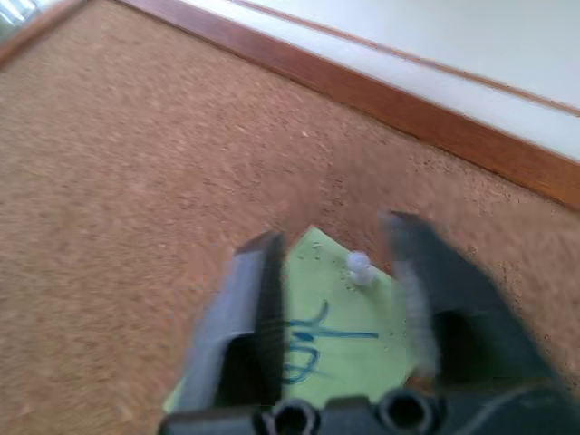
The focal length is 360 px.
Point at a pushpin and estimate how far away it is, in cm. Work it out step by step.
Pixel: (361, 271)
Edge pixels: (352, 251), (366, 284)
Size in the image = √((366 − 352)² + (284 − 251)²) = 36 px
Real size ≈ 1.2 cm
Distance = focal length × real size / size in the image = 360 × 1.2 / 36 = 12.0 cm
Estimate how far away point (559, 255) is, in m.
0.12
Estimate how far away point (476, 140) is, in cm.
13.8
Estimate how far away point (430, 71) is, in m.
0.16
